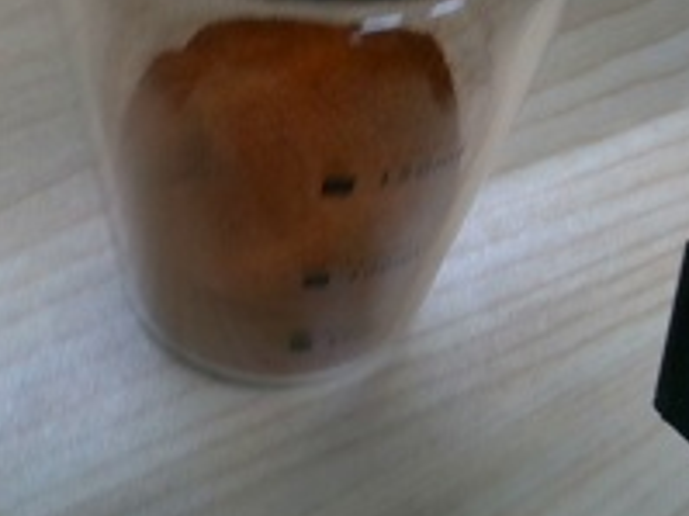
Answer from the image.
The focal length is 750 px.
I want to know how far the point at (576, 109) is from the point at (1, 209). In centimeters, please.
about 10.6 centimeters
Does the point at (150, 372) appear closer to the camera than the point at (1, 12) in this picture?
yes
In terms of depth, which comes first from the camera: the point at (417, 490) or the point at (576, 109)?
the point at (417, 490)
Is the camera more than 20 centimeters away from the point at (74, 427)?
no
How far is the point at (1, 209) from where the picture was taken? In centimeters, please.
about 11.6 centimeters
